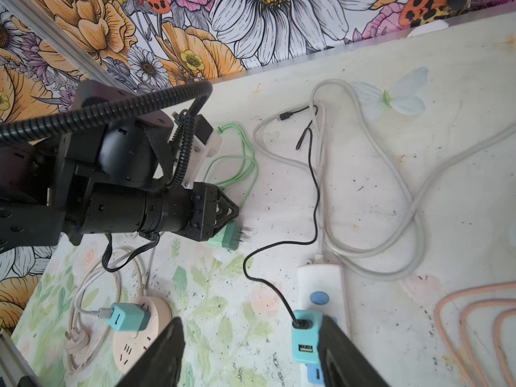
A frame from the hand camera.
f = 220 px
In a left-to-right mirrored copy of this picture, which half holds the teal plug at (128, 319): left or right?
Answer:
Right
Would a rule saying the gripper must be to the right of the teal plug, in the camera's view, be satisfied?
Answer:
Yes
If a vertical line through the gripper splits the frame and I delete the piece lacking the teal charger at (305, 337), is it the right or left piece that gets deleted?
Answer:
Left
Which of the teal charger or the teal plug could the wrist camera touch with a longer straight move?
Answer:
The teal plug
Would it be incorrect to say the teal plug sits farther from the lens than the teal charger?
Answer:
No
